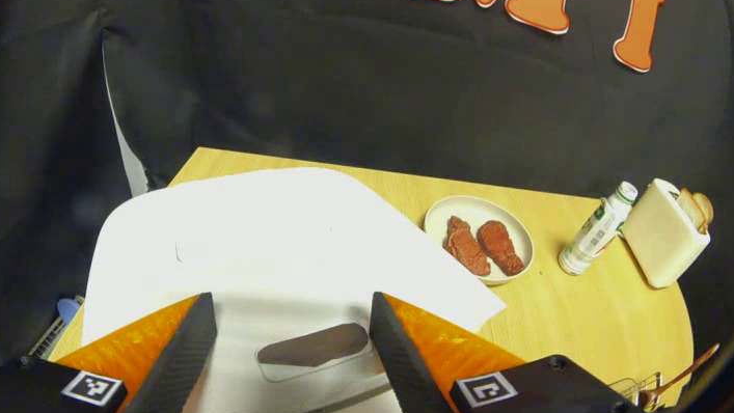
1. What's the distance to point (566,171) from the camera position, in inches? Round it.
about 28 inches
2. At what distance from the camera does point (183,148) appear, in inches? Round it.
about 29 inches
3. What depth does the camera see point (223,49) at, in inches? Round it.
about 21 inches
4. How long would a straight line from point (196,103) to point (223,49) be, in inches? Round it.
about 7 inches
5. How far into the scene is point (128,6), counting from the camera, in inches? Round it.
about 17 inches
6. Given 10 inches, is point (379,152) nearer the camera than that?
no
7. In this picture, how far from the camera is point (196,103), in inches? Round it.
about 25 inches
